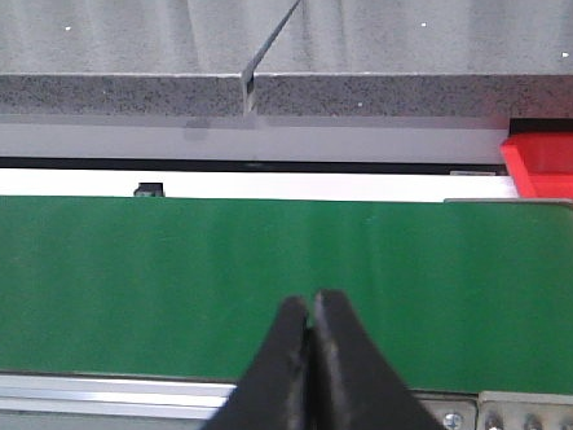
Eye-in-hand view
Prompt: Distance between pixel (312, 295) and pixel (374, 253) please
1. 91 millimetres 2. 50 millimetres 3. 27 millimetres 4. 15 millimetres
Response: 2

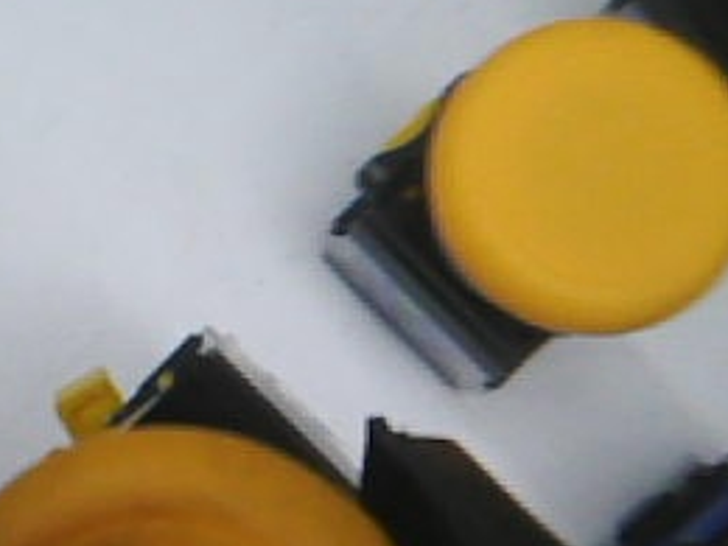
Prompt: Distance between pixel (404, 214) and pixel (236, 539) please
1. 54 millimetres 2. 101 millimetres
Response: 2

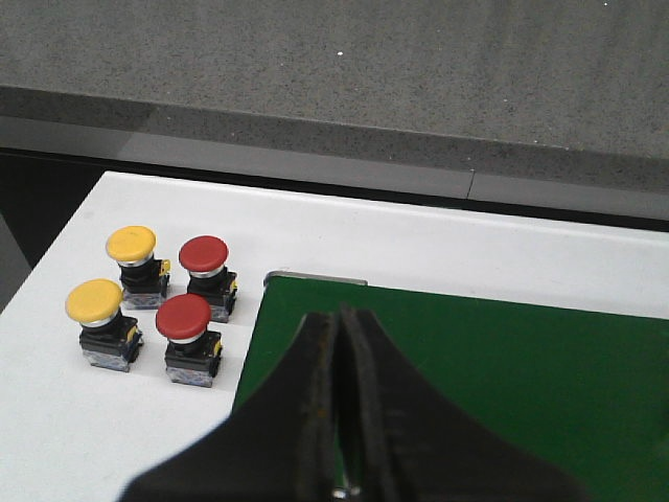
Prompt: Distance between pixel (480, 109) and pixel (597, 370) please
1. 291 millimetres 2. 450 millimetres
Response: 1

